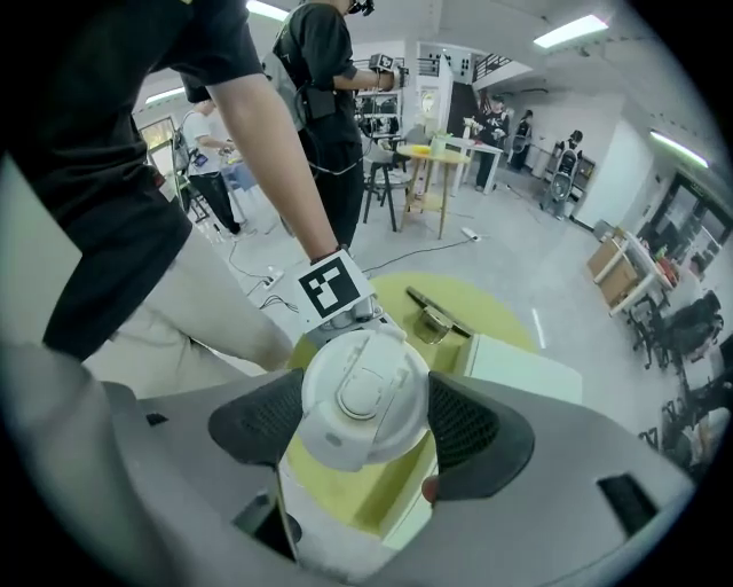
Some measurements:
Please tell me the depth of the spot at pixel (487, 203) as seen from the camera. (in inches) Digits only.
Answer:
83.6
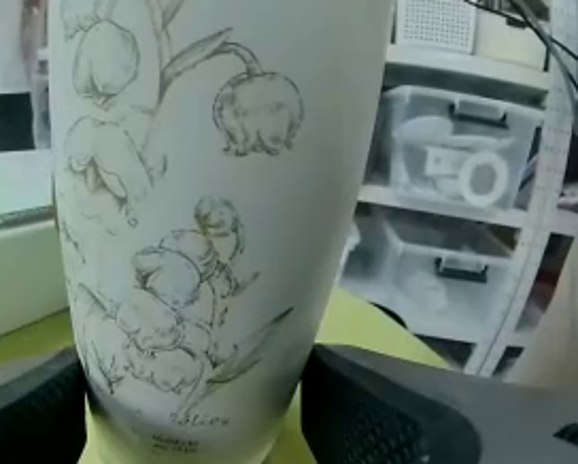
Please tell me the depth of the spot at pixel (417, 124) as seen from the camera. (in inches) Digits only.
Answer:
35.5
